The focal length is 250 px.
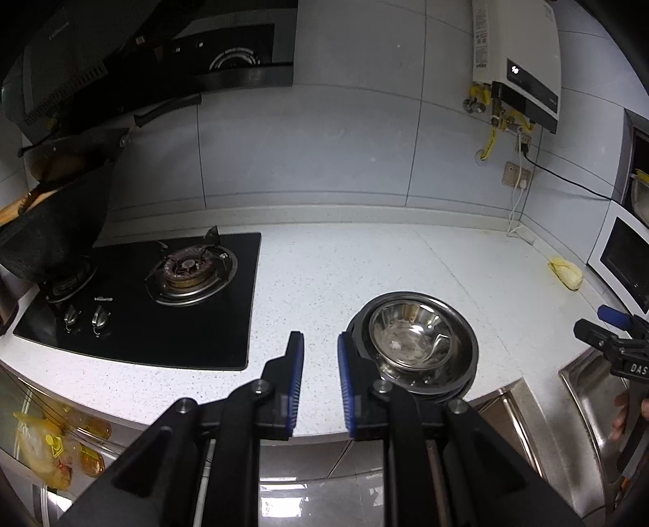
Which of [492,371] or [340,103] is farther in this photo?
[340,103]

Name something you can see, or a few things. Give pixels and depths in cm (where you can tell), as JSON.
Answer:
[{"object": "speckled white tabletop", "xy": [365, 264], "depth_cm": 50.7}, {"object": "steel bowl", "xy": [412, 339], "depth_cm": 32.7}, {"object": "black gas stove", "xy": [162, 300], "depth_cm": 36.4}, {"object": "yellow cloth", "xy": [566, 274]}]

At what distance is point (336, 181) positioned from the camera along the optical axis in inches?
23.72

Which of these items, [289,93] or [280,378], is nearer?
[280,378]

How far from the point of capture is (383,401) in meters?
0.071

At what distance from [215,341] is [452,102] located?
75.8cm

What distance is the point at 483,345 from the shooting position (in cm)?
32.5

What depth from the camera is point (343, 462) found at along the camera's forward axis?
0.451 metres

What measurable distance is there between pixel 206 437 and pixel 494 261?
0.722 meters

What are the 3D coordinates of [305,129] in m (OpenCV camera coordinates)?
(-0.034, -0.325, 0.511)

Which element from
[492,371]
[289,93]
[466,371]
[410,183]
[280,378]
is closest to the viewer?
[280,378]

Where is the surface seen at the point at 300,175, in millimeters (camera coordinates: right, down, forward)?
(-49, -233, 580)

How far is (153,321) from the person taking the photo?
0.331m

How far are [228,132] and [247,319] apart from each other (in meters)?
0.424

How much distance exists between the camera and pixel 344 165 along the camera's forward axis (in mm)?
577

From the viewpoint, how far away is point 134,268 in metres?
0.436

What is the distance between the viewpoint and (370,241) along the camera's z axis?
588mm

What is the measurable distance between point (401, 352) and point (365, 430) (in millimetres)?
270
